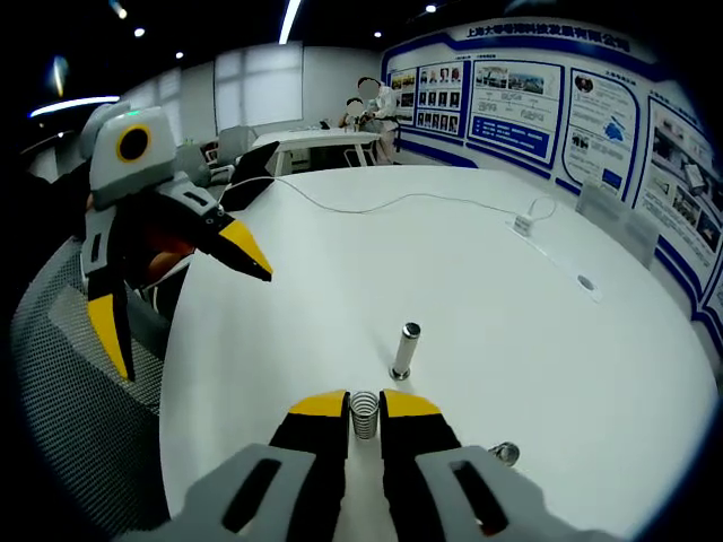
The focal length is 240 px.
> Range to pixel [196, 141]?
Around 2971 mm.
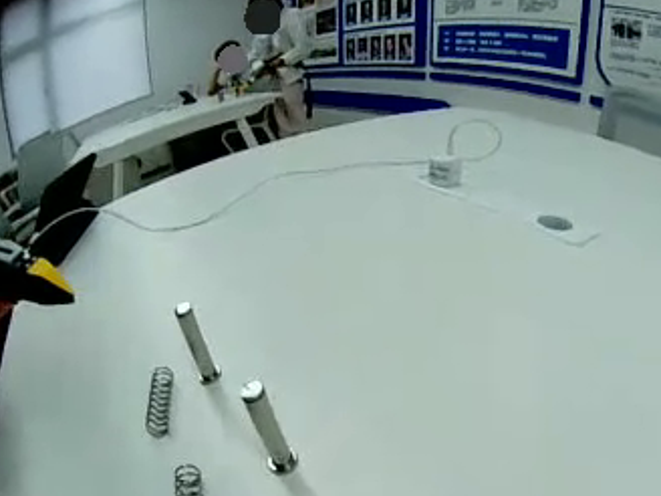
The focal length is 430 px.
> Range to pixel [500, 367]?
Around 244 mm.
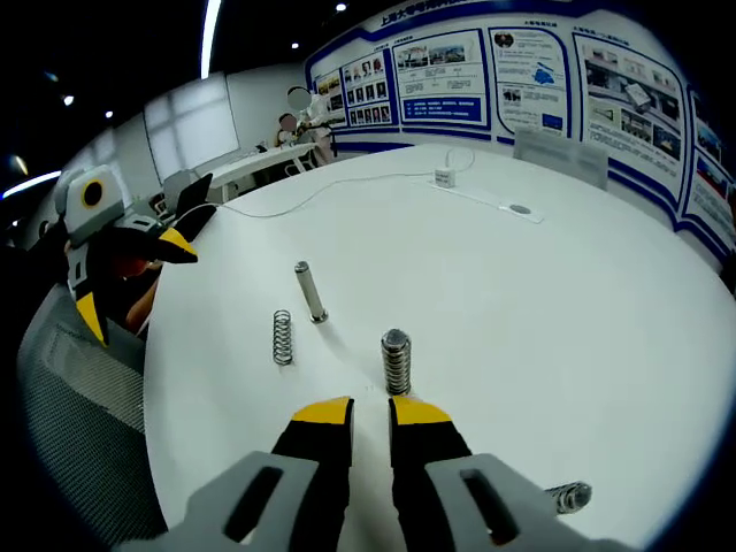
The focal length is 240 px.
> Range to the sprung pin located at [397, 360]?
Around 122 mm.
